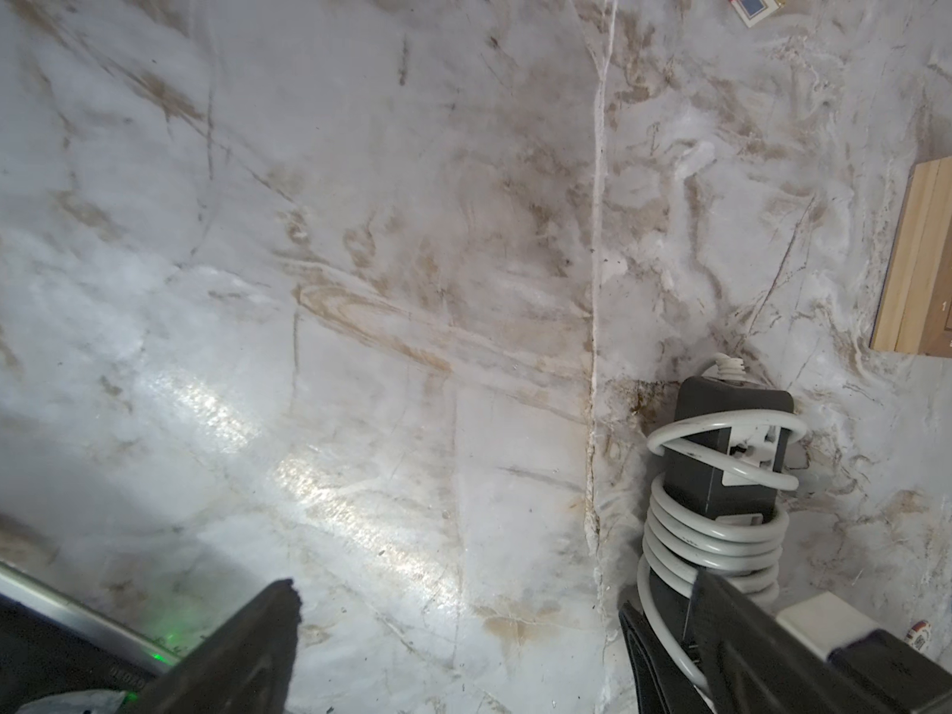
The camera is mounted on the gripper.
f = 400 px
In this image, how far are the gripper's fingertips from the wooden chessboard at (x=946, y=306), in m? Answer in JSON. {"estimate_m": 0.366}
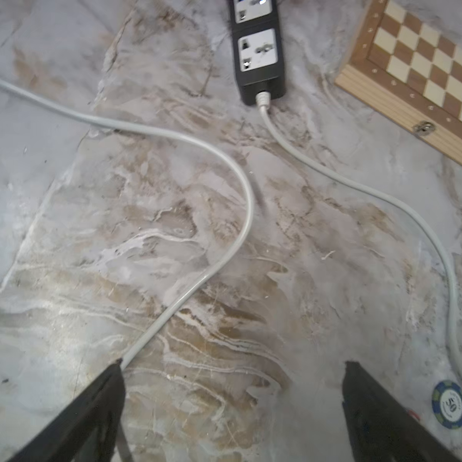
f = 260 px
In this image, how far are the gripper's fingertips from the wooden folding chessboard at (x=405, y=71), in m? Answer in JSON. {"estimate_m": 0.356}
